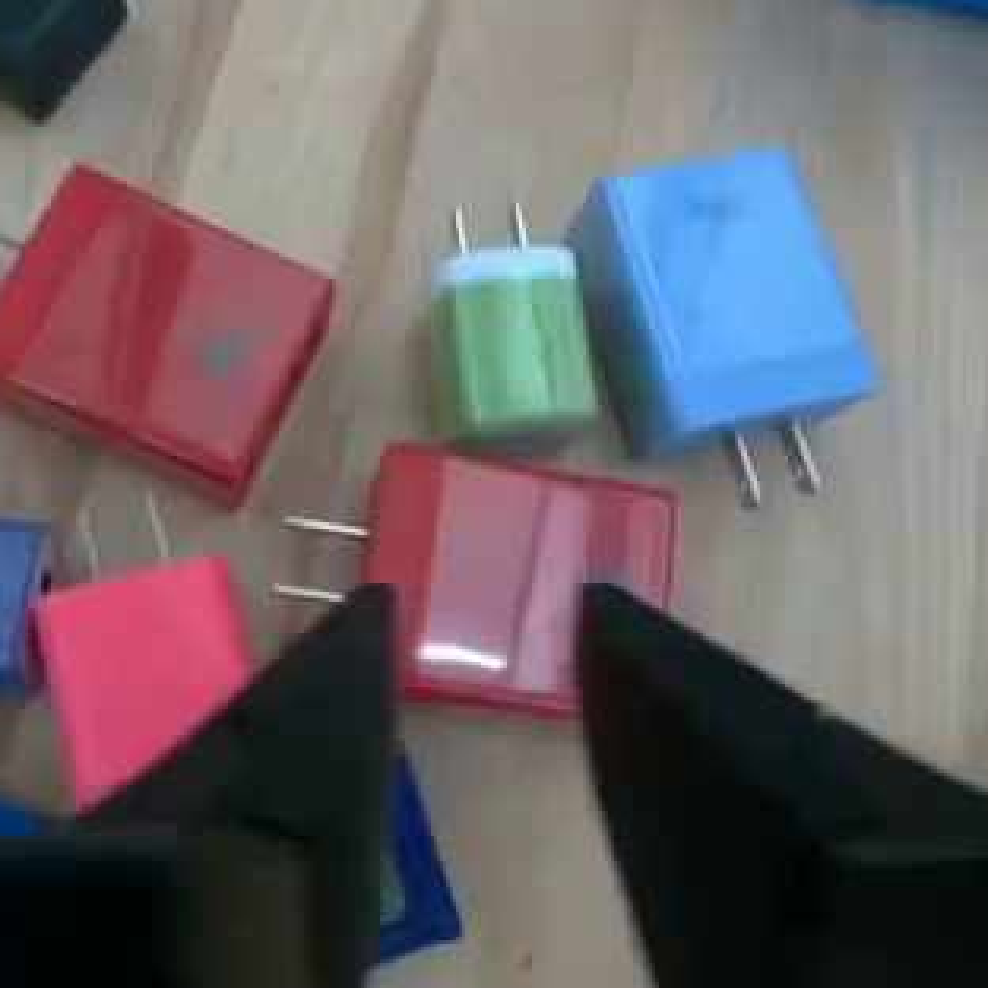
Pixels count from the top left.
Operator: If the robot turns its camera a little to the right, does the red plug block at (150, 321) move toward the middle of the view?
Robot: no
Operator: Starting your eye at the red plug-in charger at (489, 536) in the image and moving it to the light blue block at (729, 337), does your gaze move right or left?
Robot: right
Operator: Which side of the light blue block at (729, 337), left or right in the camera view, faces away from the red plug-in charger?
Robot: right
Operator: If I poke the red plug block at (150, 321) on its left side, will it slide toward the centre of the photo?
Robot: yes
